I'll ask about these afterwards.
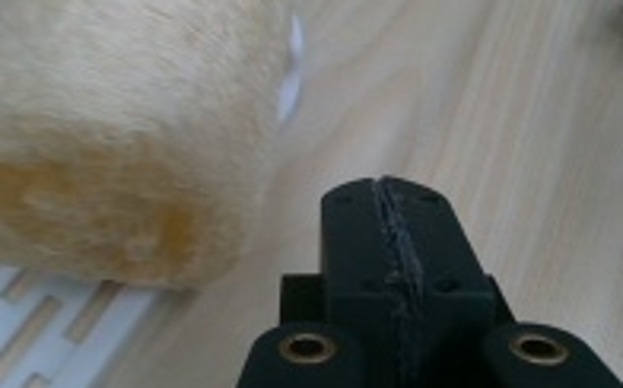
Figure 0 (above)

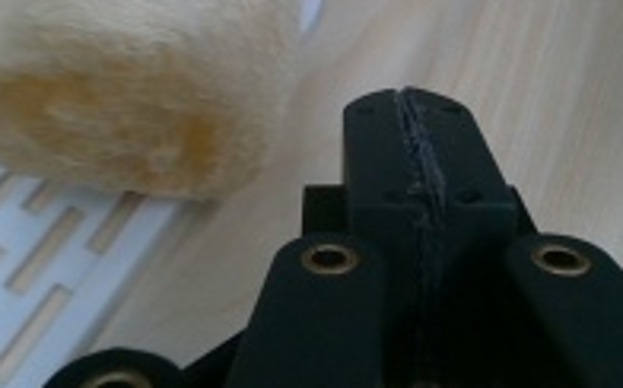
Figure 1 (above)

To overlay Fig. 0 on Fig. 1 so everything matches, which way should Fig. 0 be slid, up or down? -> Up
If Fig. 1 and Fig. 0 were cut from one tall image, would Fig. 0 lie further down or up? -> Up
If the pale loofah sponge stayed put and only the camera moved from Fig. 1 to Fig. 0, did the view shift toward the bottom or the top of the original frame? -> The top
